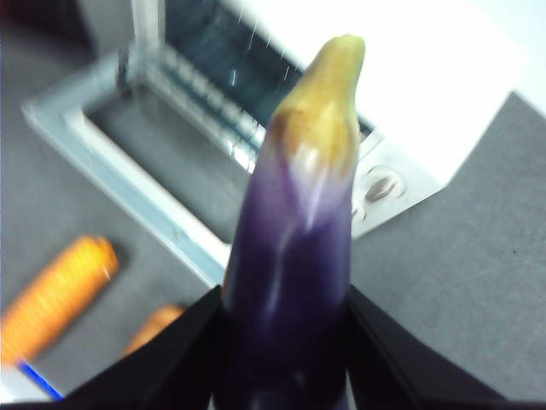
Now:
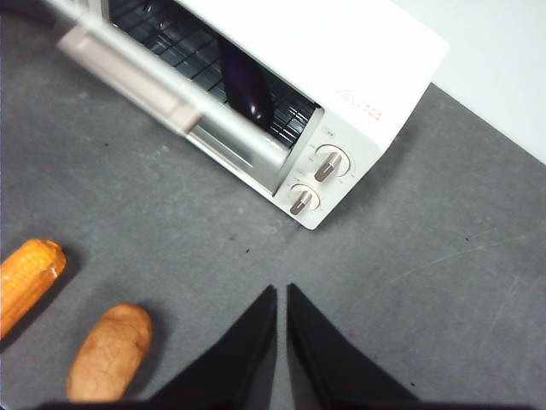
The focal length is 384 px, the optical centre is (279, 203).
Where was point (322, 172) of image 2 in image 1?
[375, 194]
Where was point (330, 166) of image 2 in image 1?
[384, 191]
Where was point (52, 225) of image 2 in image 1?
[104, 221]
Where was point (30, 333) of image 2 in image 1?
[83, 327]
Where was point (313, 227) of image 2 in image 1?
[357, 236]
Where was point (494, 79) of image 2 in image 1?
out of view
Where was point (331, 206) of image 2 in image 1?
[380, 221]
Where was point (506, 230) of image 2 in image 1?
out of view
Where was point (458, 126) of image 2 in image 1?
[519, 125]
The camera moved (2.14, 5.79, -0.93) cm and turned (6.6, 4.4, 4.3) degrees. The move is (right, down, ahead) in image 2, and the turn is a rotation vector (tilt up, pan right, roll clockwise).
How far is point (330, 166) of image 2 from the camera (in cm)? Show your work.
In image 1: (384, 191)
Lens distortion: small
With the camera's turn undone = (384, 191) rotated by (-6.6, -4.4, -4.3) degrees = (354, 228)
Parallax in y = 228 − 166 = 62 px
Pixels from centre = 228 − 203 = 25 px
Depth = (focal length × move down − pixels from centre × move ahead) / parallax = (384 × 5.79 − 25 × (-0.93)) / 62 = (2223.36 − (-23.25)) / 62 = 2246.61 / 62 = 36.2 cm
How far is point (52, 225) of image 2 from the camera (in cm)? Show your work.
In image 1: (104, 221)
Lens distortion: small
With the camera's turn undone = (104, 221) rotated by (-6.6, -4.4, -4.3) degrees = (68, 282)
Parallax in y = 282 − 225 = 57 px
Pixels from centre = 282 − 203 = 79 px
Depth = (focal length × move down − pixels from centre × move ahead) / parallax = (384 × 5.79 − 79 × (-0.93)) / 57 = (2223.36 − (-73.47)) / 57 = 2296.83 / 57 = 40.3 cm
